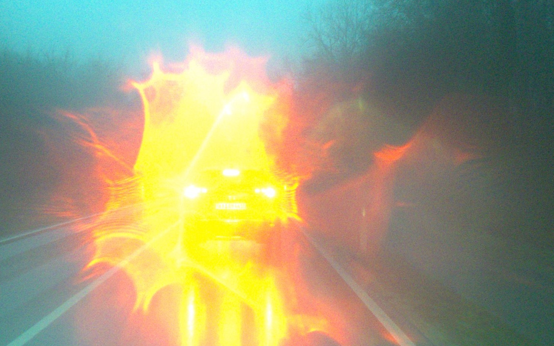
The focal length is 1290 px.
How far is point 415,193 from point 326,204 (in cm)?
334

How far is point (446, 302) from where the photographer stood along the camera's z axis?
607 inches

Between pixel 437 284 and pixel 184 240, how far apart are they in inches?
201

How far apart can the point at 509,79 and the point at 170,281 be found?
2503cm

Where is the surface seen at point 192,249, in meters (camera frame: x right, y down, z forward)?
(-1.39, 1.26, 21.23)

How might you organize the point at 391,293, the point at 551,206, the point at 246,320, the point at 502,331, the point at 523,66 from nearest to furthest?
the point at 502,331
the point at 391,293
the point at 246,320
the point at 551,206
the point at 523,66

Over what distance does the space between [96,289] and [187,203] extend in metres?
5.77

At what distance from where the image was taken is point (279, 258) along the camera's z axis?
836 inches

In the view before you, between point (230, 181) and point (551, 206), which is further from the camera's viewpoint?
point (551, 206)

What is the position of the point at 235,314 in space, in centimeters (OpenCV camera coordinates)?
(-67, 230, 2117)

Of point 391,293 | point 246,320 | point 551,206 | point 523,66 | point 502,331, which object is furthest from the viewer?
point 523,66

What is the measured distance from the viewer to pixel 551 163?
38.9 meters

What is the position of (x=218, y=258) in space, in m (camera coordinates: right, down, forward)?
(-0.95, 1.39, 21.20)

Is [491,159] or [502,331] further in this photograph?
[491,159]

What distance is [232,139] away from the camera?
21.3m

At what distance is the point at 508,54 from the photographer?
1728 inches

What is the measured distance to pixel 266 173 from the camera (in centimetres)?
2130

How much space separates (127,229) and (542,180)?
21134 millimetres

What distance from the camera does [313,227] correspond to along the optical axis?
69.9 ft

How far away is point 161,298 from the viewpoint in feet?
69.3

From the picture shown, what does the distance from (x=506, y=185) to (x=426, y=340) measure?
33.3 m

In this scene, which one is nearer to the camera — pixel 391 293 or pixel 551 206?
pixel 391 293

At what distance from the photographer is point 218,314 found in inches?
829
